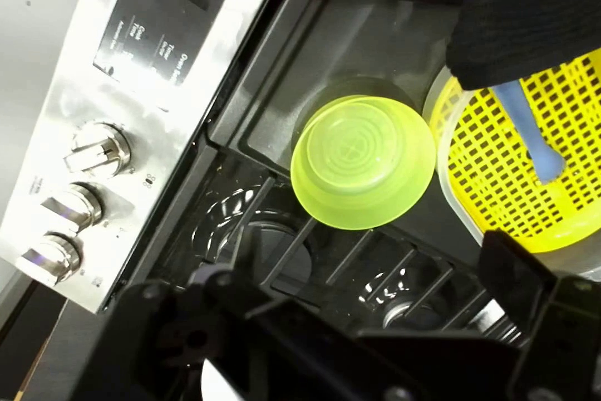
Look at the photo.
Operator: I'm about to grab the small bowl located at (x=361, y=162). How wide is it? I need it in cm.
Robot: about 11.8 cm
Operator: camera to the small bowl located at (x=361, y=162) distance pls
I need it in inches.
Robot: about 14.6 in
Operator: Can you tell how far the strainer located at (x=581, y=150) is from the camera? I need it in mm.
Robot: about 366 mm
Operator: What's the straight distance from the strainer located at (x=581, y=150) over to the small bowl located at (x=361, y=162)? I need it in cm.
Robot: about 19.7 cm
